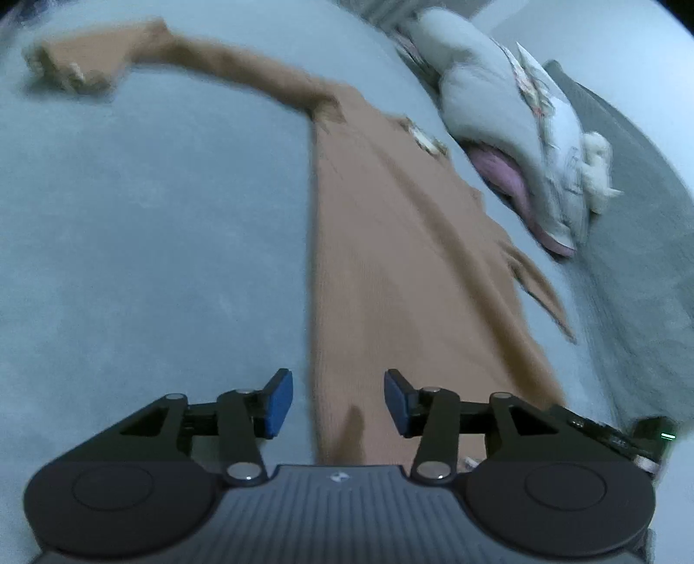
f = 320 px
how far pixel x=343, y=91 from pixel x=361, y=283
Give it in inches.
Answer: That's roughly 10.9 in.
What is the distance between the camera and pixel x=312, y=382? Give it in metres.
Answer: Somewhere near 0.176 m.
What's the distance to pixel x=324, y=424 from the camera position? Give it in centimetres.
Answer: I'd estimate 16.3 cm.
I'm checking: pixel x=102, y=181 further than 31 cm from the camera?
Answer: no
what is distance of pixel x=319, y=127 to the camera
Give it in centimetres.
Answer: It's about 28.5 cm away.
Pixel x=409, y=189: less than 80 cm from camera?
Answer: yes
